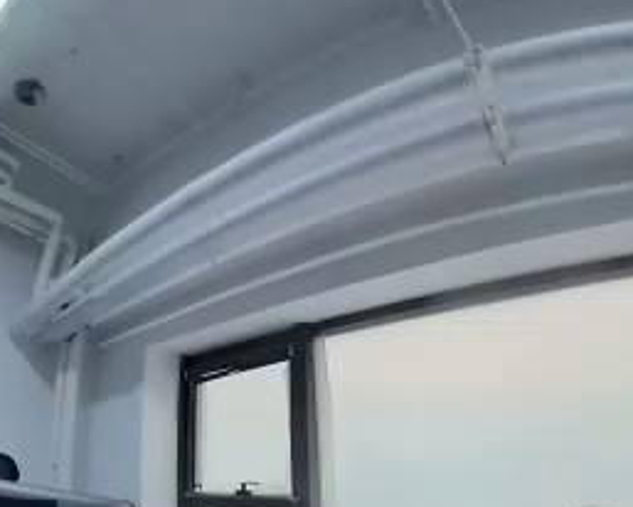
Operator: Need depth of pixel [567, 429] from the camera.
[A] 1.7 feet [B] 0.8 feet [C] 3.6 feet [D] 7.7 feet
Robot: C
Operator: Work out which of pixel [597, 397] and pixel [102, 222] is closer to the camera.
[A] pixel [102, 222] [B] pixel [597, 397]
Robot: B
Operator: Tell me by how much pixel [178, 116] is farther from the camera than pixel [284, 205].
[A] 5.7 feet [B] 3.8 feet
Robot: B
